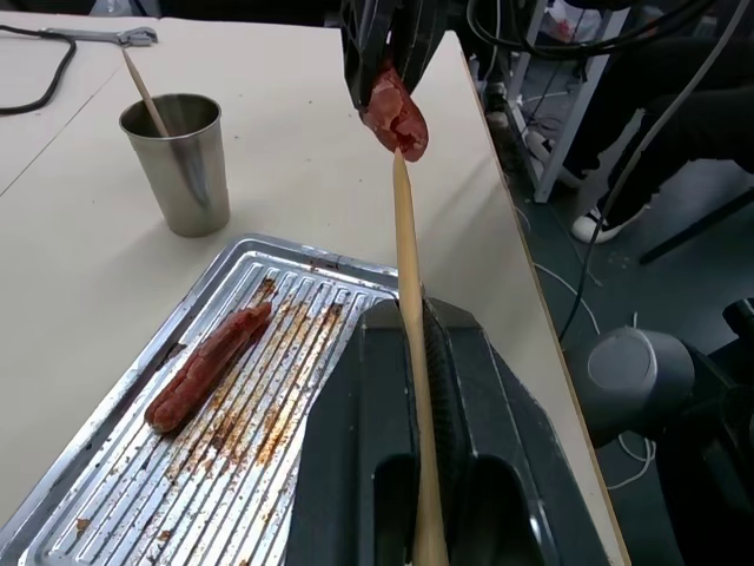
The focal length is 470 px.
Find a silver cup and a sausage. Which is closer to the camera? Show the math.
Silver cup: pixel (184, 164), depth ≈ 30.2 cm
Sausage: pixel (203, 370), depth ≈ 24.8 cm
Compare the depths: 24.8 < 30.2
Closer: sausage
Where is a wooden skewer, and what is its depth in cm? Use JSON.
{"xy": [432, 541], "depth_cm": 6.3}
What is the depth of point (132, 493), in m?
0.21
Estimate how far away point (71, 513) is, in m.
0.21
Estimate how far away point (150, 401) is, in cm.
24.4
